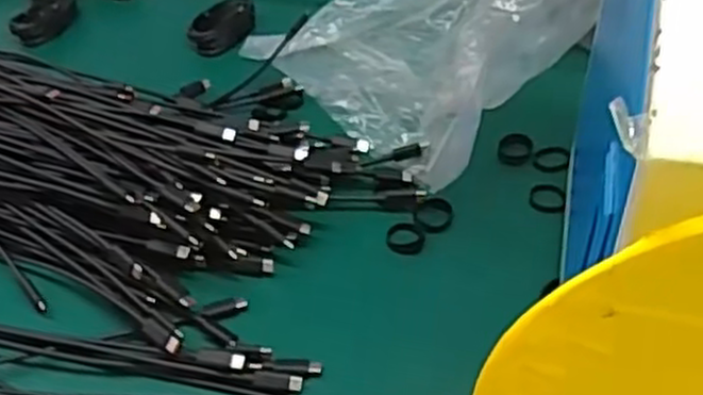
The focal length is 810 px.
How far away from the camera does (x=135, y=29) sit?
2.508 feet

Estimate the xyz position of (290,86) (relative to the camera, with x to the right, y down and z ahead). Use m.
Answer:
(-0.050, -0.088, 0.661)

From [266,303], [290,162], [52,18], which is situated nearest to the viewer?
[266,303]

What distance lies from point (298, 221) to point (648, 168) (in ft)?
1.043

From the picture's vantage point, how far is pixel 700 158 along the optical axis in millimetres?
228

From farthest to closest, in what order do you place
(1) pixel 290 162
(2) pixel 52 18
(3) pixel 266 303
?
(2) pixel 52 18 → (1) pixel 290 162 → (3) pixel 266 303

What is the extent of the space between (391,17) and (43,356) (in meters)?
0.403

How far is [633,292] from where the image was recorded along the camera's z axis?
0.201 m

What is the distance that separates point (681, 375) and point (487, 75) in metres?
0.308

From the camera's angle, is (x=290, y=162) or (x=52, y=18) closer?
(x=290, y=162)

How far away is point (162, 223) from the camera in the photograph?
50.4cm

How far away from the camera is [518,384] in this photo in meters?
0.231

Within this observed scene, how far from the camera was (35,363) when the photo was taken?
0.462 meters

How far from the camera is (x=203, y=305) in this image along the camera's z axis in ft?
1.600

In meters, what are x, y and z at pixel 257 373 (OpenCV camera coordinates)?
(-0.053, 0.099, 0.449)

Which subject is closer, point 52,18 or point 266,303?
point 266,303

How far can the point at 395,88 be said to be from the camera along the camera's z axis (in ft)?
2.109

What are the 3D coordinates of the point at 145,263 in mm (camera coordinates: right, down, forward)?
(-128, 41, 493)

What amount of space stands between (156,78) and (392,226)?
0.279m

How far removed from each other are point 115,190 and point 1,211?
0.088 m

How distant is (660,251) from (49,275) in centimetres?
40.9

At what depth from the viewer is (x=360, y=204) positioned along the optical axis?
558 millimetres
